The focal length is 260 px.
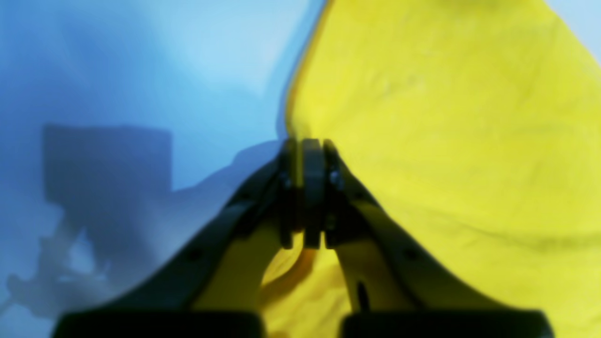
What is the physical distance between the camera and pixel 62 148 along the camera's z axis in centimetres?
11.7

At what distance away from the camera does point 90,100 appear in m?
0.117

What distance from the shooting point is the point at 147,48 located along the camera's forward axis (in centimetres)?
11.8

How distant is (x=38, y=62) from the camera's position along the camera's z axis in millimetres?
113

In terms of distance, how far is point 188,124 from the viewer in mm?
123

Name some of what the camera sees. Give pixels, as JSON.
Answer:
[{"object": "t-shirt", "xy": [446, 141]}]

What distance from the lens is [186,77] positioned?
0.399ft

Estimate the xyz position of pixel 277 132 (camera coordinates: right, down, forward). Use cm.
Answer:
(-1.4, -2.0, 12.9)

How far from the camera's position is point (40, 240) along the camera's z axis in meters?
0.119

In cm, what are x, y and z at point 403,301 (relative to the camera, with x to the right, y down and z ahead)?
(2.1, 2.8, 5.4)

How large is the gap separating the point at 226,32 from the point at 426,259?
0.416 ft

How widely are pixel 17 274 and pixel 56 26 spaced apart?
118 millimetres

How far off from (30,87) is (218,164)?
0.090 m

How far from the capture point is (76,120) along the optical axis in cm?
11.7

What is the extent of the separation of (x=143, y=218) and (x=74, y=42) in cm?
8.6
